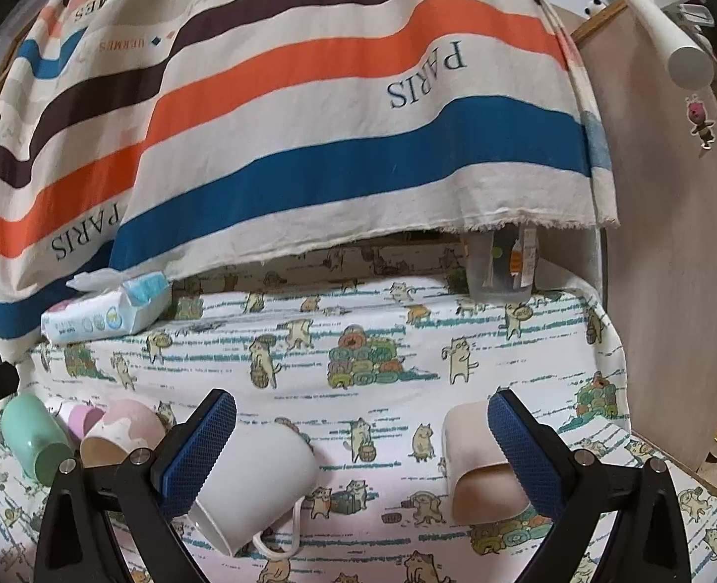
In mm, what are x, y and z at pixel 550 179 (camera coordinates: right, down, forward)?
(169, -101, 218)

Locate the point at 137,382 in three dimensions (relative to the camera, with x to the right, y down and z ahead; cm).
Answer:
(-27.3, 10.9, 29.0)

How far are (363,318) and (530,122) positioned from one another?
0.25 meters

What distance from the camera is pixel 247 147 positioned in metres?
0.30

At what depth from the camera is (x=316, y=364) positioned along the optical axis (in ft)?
0.96

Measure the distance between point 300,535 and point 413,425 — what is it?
16.7cm

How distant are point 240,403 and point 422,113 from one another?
14.58 inches

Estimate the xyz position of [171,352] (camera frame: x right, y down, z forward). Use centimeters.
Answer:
(-20.7, 6.5, 28.6)

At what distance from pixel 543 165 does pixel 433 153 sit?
0.374 feet

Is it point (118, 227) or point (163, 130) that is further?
point (118, 227)

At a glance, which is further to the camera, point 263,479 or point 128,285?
point 128,285

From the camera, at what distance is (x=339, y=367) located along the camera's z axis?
0.962 feet

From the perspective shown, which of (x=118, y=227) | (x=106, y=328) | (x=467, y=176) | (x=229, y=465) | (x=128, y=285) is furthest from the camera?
(x=118, y=227)

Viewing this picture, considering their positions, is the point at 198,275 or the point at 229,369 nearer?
the point at 229,369

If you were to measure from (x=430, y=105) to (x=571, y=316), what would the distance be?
0.949 ft

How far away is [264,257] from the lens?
12.58 inches

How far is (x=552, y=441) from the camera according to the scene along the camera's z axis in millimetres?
68

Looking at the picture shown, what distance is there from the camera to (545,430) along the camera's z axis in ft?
0.24

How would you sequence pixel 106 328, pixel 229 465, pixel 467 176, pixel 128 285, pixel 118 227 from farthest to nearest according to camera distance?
pixel 118 227 → pixel 128 285 → pixel 106 328 → pixel 467 176 → pixel 229 465

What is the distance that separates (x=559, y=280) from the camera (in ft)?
1.07

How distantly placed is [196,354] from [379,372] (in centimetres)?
19.5

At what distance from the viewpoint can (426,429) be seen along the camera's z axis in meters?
0.30

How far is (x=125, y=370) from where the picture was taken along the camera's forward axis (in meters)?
0.29
